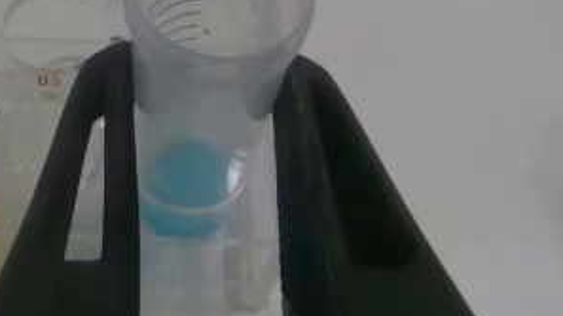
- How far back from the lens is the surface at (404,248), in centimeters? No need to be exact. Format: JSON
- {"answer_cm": 9}
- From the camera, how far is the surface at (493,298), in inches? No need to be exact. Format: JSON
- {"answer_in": 9}
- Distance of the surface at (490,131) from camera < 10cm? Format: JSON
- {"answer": false}
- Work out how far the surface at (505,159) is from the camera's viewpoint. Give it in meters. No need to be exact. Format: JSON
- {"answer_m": 0.25}
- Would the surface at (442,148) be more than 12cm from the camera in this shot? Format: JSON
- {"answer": true}
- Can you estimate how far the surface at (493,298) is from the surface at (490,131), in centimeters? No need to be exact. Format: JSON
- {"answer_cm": 6}
